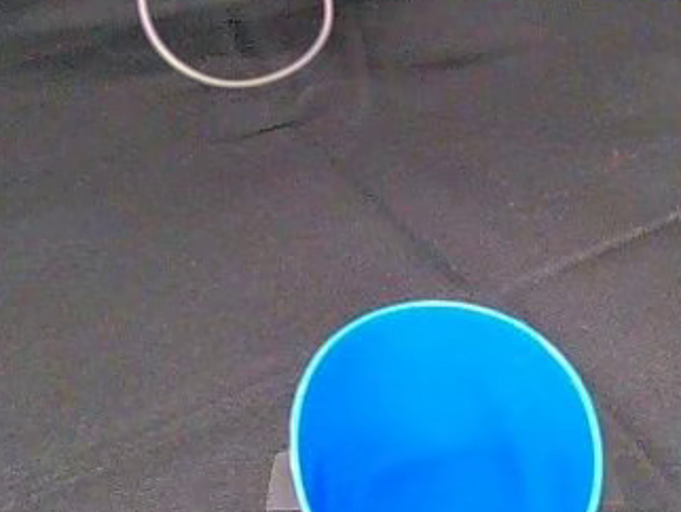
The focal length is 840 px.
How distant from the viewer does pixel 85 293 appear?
0.311 meters

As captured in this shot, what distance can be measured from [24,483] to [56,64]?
0.264 meters

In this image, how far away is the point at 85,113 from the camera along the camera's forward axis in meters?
0.406

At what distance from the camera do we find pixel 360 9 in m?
0.480

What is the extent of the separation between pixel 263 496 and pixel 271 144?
0.180 meters

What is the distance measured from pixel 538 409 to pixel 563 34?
1.060 ft

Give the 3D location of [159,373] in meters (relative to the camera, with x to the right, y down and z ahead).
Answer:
(-0.059, 0.038, 0.280)

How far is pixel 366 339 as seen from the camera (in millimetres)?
176

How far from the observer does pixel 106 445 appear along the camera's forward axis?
25.9 centimetres

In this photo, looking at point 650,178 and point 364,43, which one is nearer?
point 650,178

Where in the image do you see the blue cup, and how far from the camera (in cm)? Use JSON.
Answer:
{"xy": [445, 470], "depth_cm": 19.5}

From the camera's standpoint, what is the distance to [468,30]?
45.6cm

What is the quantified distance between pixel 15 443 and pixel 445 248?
16.2cm

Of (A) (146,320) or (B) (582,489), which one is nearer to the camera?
(B) (582,489)

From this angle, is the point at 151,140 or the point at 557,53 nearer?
the point at 151,140

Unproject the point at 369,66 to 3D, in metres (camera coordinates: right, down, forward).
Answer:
(0.015, -0.099, 0.429)

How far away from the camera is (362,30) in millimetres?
461

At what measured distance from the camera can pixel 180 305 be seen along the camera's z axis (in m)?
0.303
